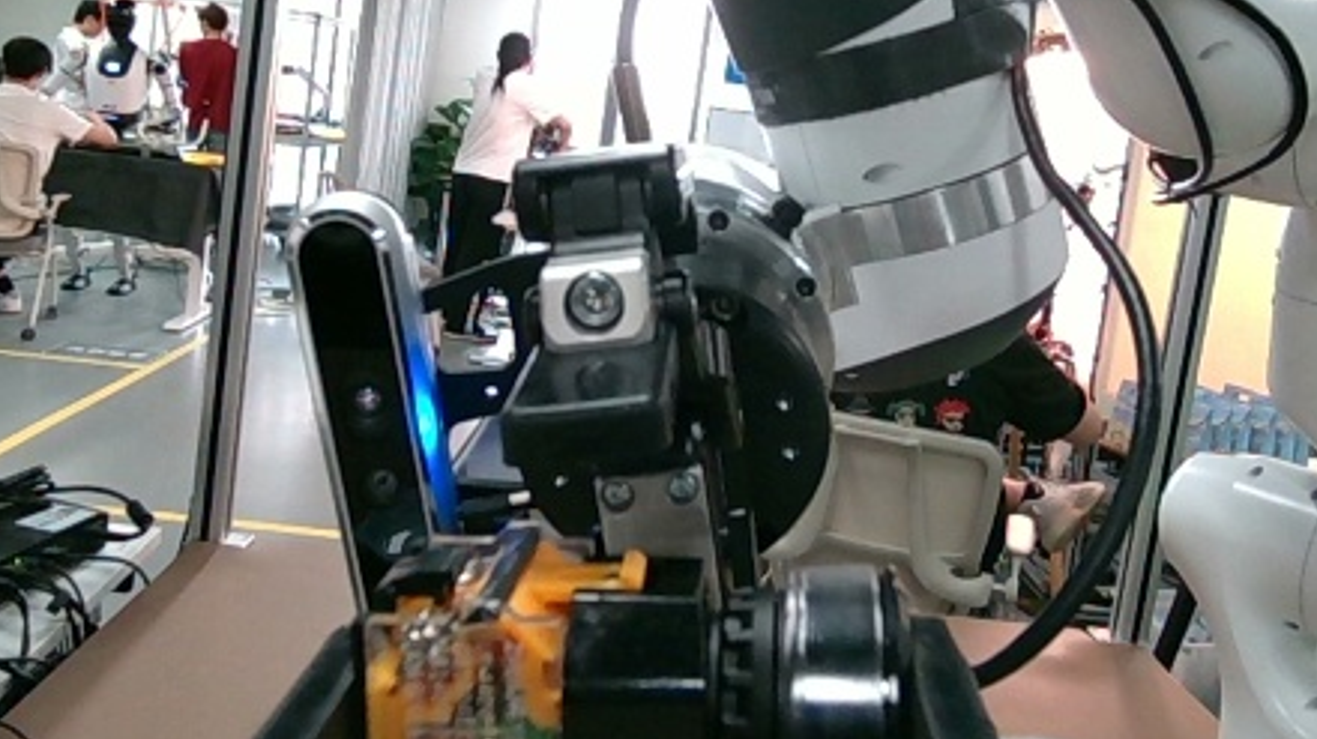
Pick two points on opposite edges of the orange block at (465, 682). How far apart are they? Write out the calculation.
Real size ≈ 2.5 cm
Edges: (369, 650), (562, 715)
Size in the image = sqrt((562 - 369)^2 + (715 - 650)^2) = 204 px
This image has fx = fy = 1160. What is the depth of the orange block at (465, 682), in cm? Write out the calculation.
Depth = focal length * real size / size in the image = 1160 * 2.5 / 204 = 14.2 cm
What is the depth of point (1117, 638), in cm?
151.7
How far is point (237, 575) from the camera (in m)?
1.336
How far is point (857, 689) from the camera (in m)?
0.138
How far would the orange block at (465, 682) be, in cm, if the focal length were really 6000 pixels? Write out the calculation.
Depth = focal length * real size / size in the image = 6000 * 2.5 / 204 = 73.5 cm
